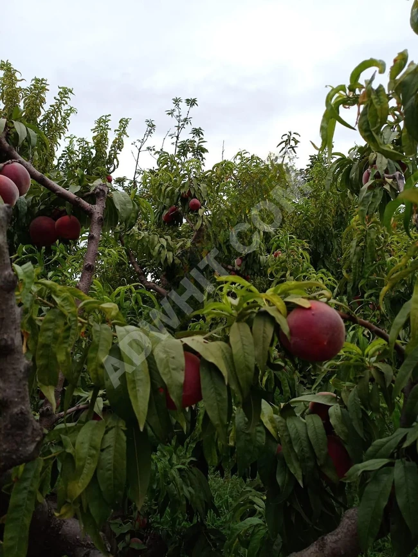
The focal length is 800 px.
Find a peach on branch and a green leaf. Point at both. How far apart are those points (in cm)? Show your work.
Peach on branch: pixel (314, 332), depth ~ 103.3 cm
Green leaf: pixel (136, 369), depth ~ 99.8 cm
Difference across the image ~ 23.2 cm
Depth difference = 103.3 - 99.8 = 3.5 cm
Straight-line distance = sqrt(difference across the image**2 + depth difference**2) = sqrt(23.2**2 + 3.5**2) = 23.5 cm
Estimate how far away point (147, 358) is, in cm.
102.5
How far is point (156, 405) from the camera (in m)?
1.022
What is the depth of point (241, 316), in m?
1.046
